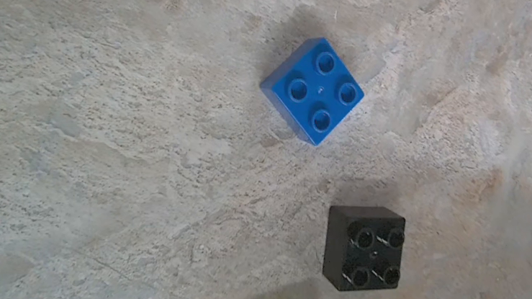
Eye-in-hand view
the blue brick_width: 3.3 cm.
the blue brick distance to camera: 20.0 cm.
